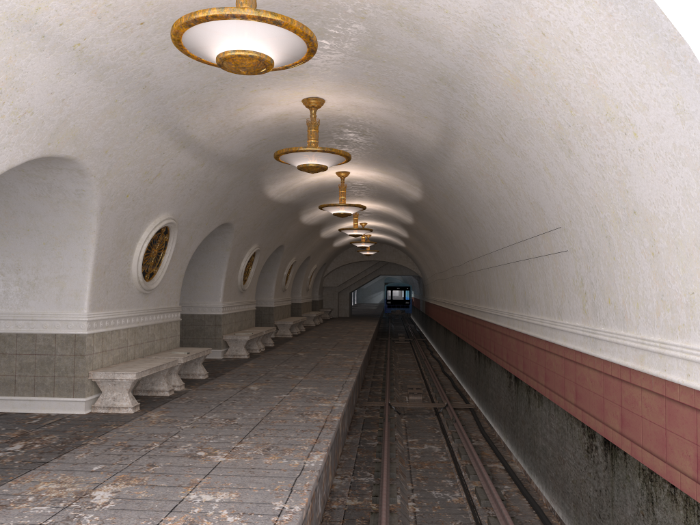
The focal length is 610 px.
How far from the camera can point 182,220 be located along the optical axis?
9754 mm

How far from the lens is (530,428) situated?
8.45 meters

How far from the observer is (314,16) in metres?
5.43

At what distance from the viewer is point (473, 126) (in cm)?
656

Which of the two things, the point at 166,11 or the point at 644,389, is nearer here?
the point at 644,389

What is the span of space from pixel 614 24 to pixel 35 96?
14.5 feet

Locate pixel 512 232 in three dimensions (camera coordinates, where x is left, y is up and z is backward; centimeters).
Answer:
(-215, 39, -804)

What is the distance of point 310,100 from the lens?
7.77 meters

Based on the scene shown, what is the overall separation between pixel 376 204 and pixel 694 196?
13905 mm

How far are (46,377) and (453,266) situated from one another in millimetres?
10610

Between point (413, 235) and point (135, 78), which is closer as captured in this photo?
point (135, 78)

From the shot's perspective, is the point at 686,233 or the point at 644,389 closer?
the point at 686,233

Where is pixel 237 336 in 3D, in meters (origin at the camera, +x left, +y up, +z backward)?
(2.50, -1.65, -13.48)

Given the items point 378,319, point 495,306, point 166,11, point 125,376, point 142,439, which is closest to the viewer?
point 166,11

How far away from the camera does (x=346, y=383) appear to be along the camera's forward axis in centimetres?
1004

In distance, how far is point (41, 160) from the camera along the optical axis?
624cm

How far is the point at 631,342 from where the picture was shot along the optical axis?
4.61 meters

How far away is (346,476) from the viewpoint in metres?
8.37

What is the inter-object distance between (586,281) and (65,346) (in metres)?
6.05

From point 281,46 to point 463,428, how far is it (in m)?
7.91

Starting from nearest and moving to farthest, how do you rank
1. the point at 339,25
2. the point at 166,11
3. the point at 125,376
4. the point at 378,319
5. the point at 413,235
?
the point at 166,11
the point at 339,25
the point at 125,376
the point at 413,235
the point at 378,319

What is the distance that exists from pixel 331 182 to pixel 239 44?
32.1 ft

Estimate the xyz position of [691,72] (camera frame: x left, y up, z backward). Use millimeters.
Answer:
(-1665, 925, -2956)
